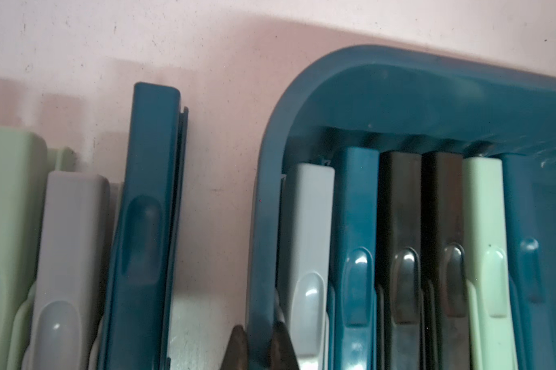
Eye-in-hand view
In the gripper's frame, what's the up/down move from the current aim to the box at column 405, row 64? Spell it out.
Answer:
Up: eight centimetres.
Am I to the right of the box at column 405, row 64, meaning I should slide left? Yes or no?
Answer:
No.
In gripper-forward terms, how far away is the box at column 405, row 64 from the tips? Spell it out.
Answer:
Six centimetres.
